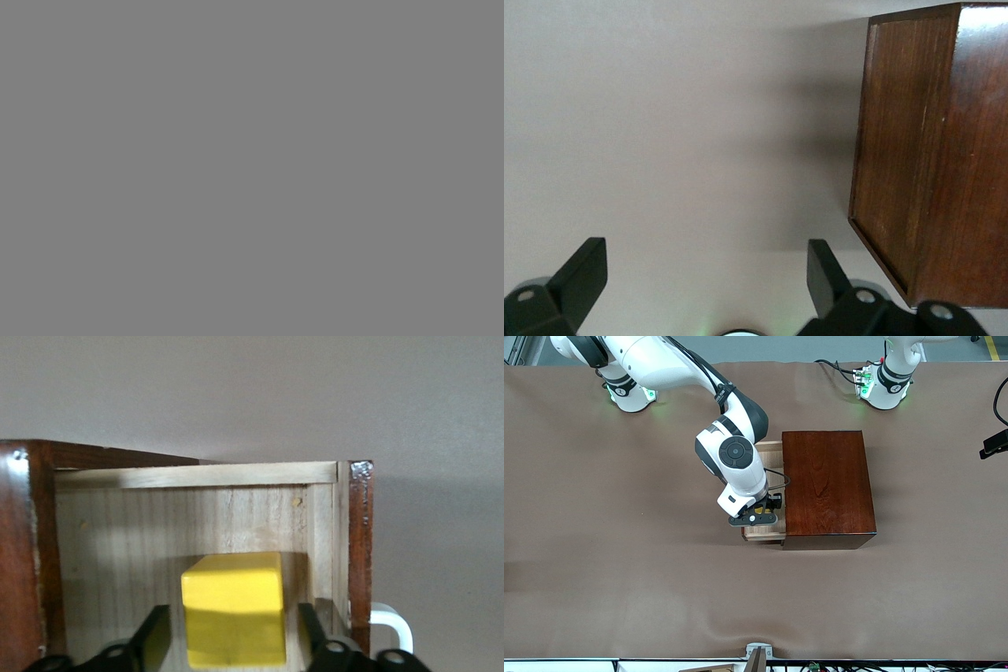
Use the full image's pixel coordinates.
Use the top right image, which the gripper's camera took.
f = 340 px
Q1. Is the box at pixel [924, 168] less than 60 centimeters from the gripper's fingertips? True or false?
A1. true

